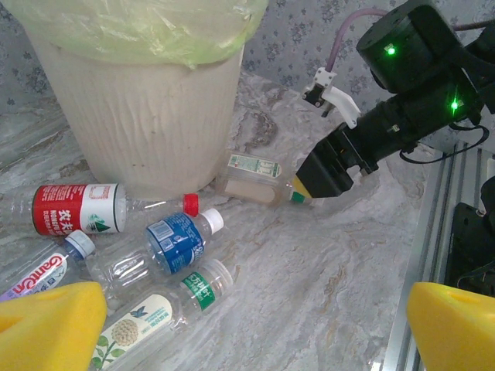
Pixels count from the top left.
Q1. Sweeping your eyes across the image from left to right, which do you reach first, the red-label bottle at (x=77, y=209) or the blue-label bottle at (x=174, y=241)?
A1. the red-label bottle

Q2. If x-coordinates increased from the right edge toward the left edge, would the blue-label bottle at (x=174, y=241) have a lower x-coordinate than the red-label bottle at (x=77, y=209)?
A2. yes

